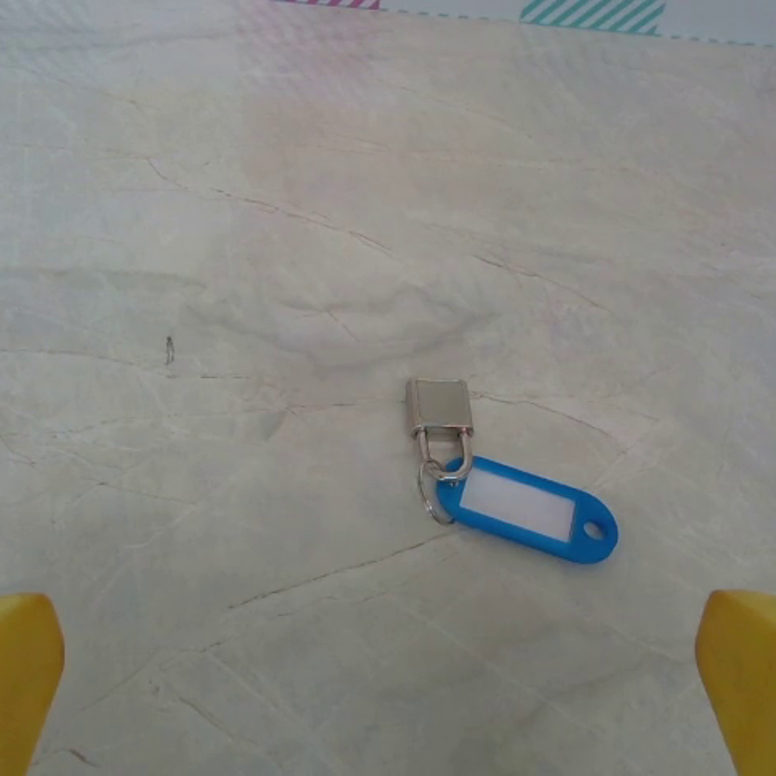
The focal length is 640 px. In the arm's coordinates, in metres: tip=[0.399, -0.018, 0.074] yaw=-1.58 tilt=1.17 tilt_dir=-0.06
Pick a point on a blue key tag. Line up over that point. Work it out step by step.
Blue key tag: pixel (555, 518)
Going straight down, the gripper lands at: (347, 724)
Gap right in the image ≈ 0.053 m
Gap up in the image ≈ 0.049 m
Image right, in the arm's axes = (cos(yaw), sin(yaw)) = (cos(-1.58), sin(-1.58)) = (-0.009, -1.000)
Image up, in the arm's axes = (-sin(yaw), cos(yaw)) = (1.000, -0.009)
Move = gap right · image right + gap up · image up = 0.053 · (-0.009, -1.000) + 0.049 · (1.000, -0.009) = (0.049, -0.053) m
New position = tip + move = (0.399, -0.018) + (0.049, -0.053) = (0.448, -0.071) m
Length of the move = √(0.049² + (-0.053)²) = 0.072 m
Lined up to begin with (within 0.02 m)? 0.072 ≥ 0.02, so no
